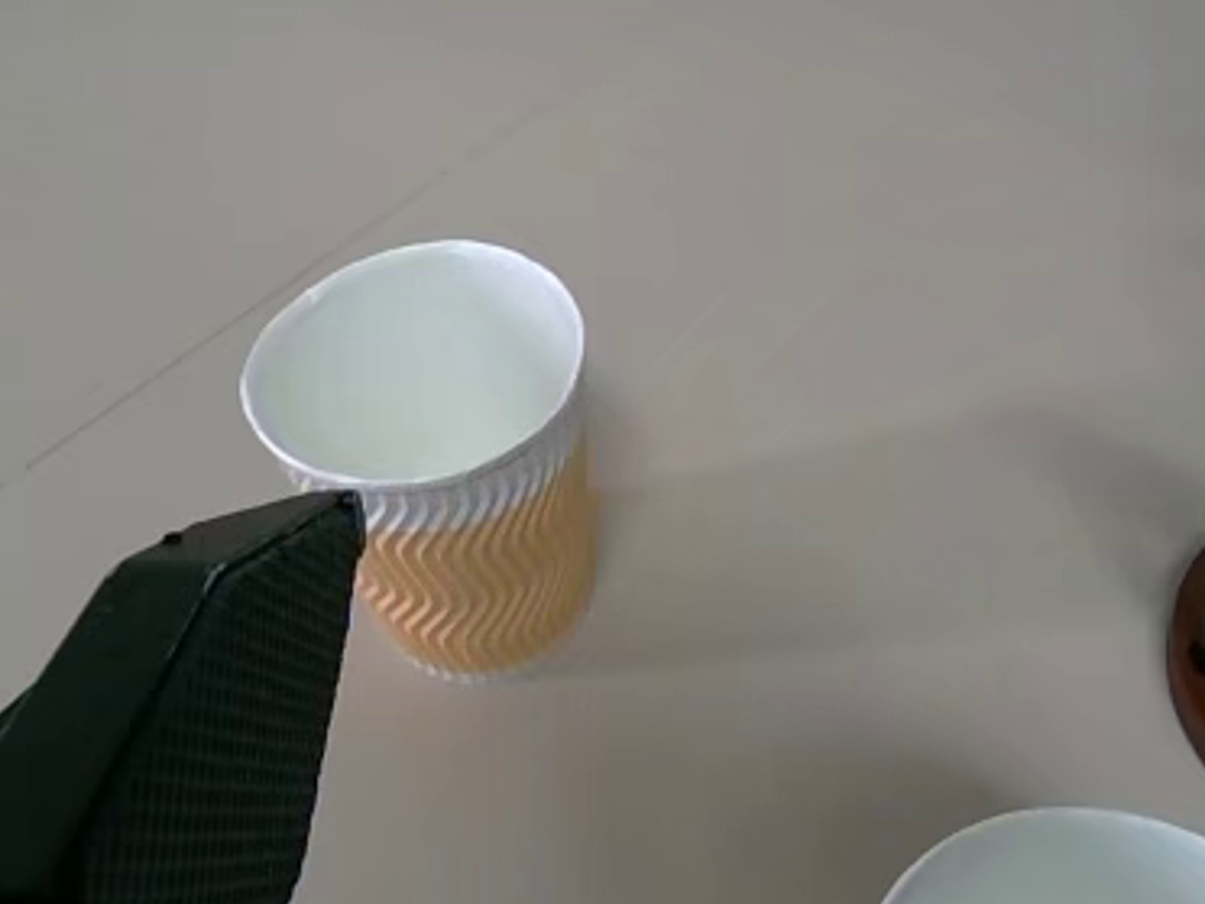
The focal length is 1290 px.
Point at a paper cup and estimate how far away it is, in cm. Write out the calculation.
Location: (413, 383)
Edges: (349, 267), (579, 616)
Span in pixels = √((579 − 349)² + (616 − 267)²) = 418 px
True span ≈ 9.9 cm
Depth = focal length × true span / span in pixels = 1290 × 9.9 / 418 = 30.6 cm
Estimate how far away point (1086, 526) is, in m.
0.328
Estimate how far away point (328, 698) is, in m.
0.096
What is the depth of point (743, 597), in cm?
32.6
